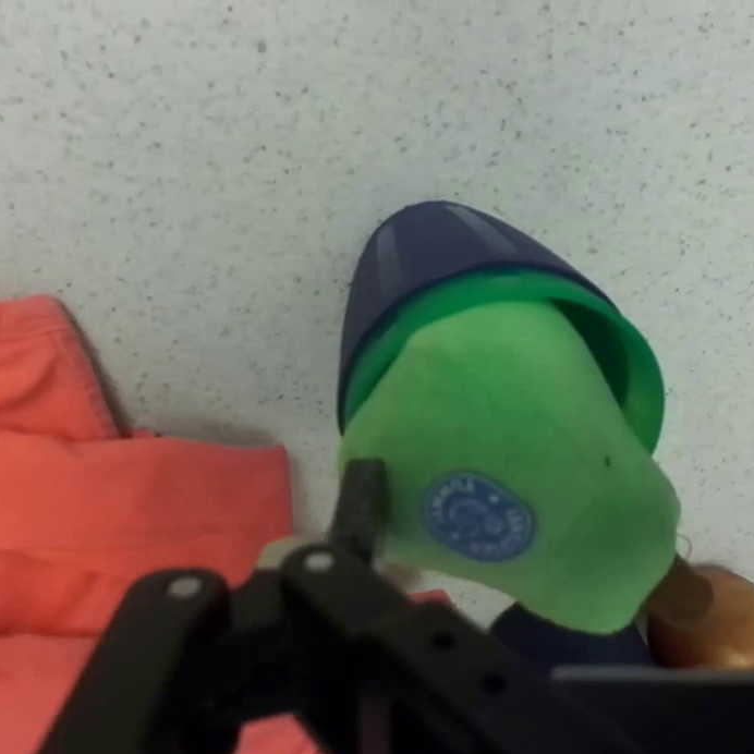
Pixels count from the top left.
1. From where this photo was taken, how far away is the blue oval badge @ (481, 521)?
About 0.161m from the camera.
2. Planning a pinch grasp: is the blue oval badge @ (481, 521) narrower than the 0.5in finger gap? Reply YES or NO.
NO
